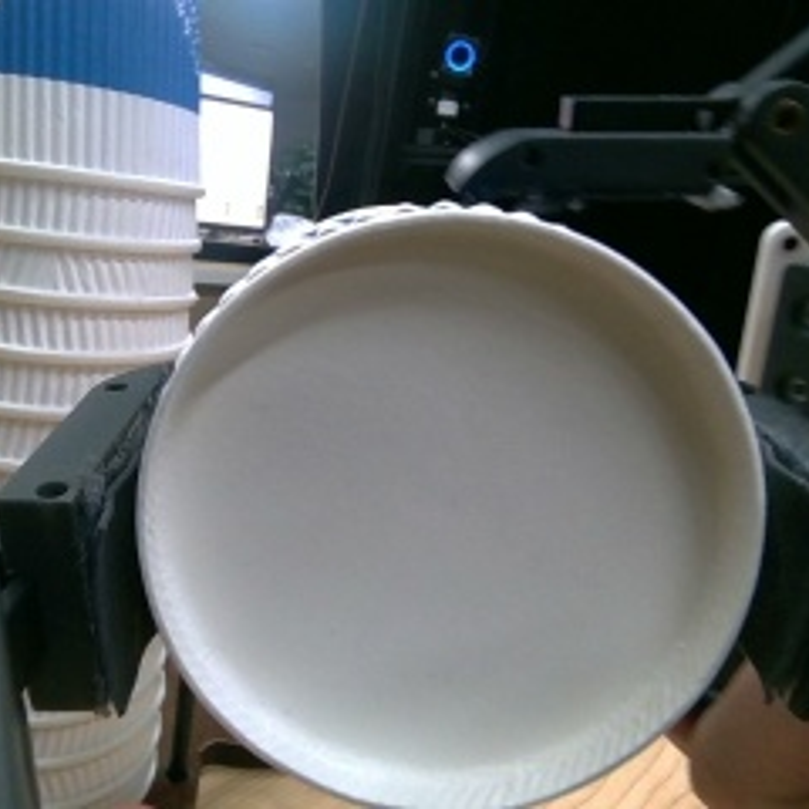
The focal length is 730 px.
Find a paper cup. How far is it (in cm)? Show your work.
Pixel: (450, 514)
Edge pixels: (139, 505), (760, 505)
Apparent span = 760 - 139 = 621 px
Actual span ≈ 6.9 cm
Distance = focal length * actual span / apparent span = 730 * 6.9 / 621 = 8.1 cm
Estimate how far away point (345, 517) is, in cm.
8.7
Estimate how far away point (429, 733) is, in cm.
8.6
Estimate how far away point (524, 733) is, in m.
0.086
